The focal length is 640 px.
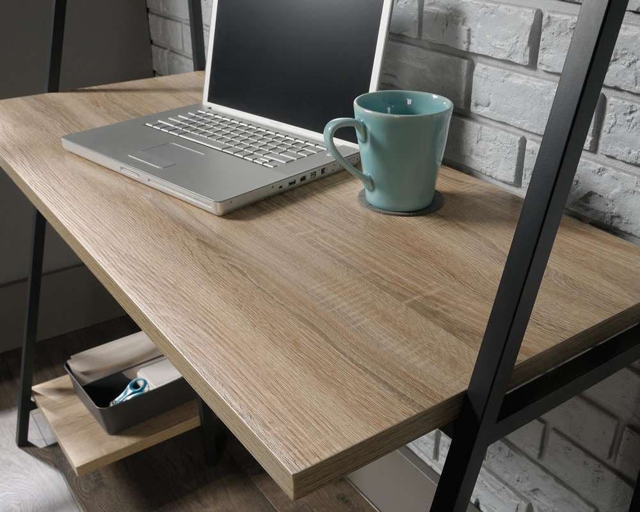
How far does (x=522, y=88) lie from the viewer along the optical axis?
73 cm

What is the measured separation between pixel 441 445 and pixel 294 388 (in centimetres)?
71

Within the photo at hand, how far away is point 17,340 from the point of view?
5.57 ft

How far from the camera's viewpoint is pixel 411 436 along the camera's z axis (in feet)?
1.40

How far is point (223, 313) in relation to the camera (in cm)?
52

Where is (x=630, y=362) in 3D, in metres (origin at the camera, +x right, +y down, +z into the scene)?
(0.28, 0.10, 0.57)

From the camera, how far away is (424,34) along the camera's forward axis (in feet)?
2.74

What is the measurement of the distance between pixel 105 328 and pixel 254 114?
1091 mm

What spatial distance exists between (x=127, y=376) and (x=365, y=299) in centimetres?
95

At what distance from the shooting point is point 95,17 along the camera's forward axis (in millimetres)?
1563

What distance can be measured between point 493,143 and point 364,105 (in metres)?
0.17

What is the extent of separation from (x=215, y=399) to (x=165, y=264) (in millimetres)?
193

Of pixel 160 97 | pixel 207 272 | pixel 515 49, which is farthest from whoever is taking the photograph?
pixel 160 97

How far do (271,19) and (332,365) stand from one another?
60cm

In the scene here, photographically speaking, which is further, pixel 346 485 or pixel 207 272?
pixel 346 485

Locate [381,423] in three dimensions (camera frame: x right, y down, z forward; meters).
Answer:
(0.04, 0.11, 0.41)

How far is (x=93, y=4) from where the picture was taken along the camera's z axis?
1.55m

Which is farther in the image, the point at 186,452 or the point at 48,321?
the point at 48,321

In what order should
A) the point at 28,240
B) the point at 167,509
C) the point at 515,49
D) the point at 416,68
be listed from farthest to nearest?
1. the point at 28,240
2. the point at 167,509
3. the point at 416,68
4. the point at 515,49

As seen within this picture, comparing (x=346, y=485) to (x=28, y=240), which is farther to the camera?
(x=28, y=240)

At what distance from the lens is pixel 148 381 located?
1.29 meters

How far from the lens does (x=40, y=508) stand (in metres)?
1.26

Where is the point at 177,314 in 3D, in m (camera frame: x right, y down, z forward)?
(-0.11, 0.05, 0.52)
